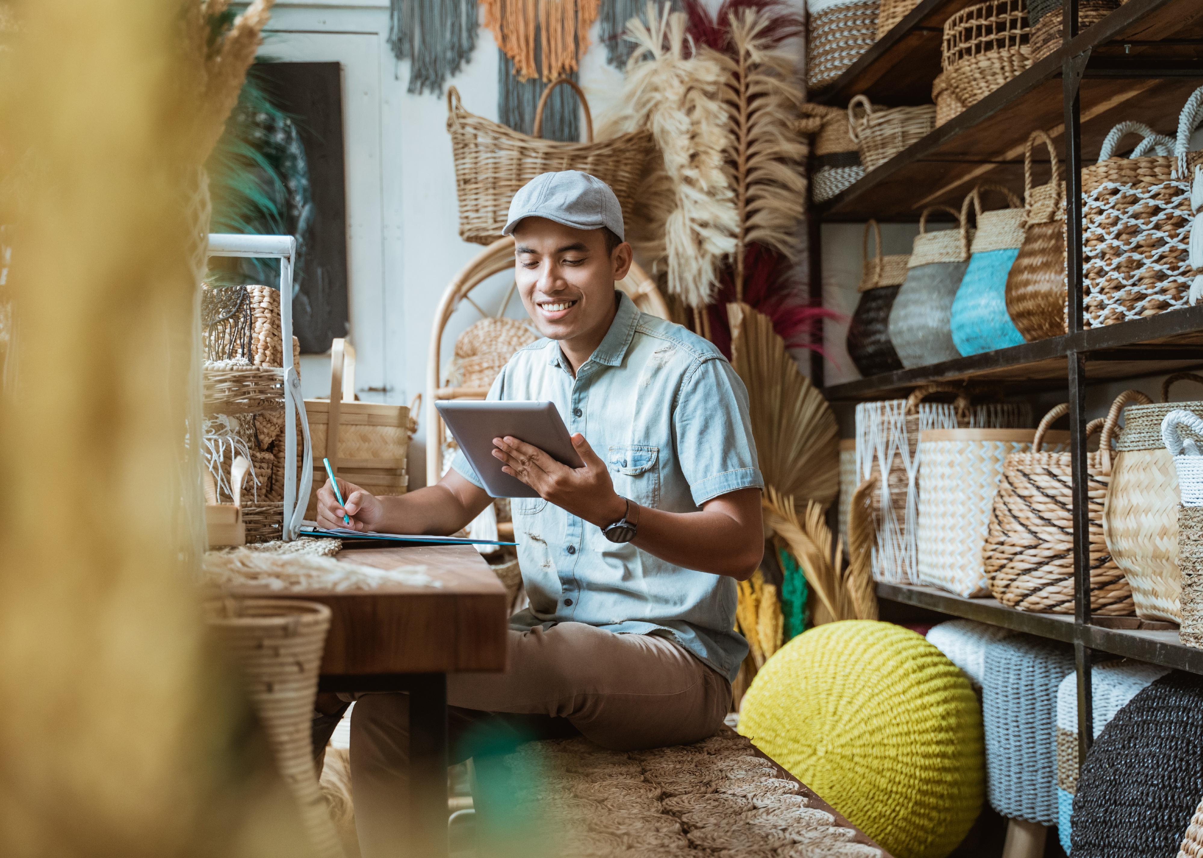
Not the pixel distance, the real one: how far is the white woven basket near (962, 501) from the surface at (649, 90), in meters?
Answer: 1.31 m
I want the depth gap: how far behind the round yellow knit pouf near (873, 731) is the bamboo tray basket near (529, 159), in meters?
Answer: 0.73 m
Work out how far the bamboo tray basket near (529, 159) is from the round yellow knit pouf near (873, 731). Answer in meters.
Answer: 1.61 m
